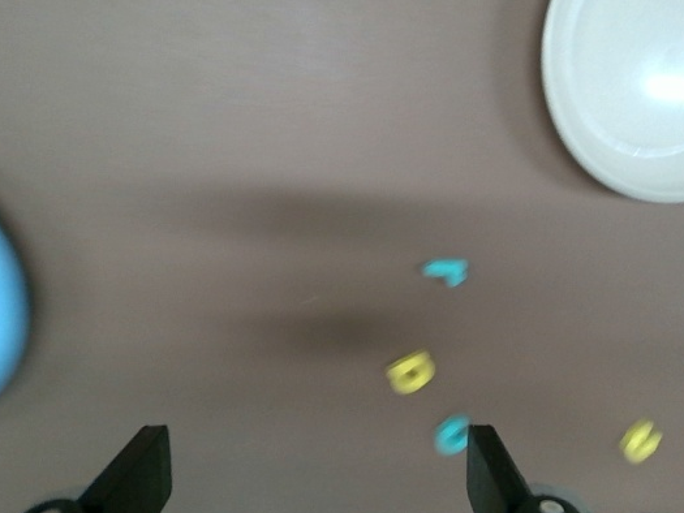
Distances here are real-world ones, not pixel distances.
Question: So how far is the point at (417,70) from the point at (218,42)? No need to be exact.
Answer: Approx. 125 millimeters.

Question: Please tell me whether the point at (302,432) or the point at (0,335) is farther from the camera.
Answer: The point at (302,432).

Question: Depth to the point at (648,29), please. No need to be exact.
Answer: Approx. 321 millimeters.

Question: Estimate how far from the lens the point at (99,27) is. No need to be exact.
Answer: Approx. 299 millimeters.

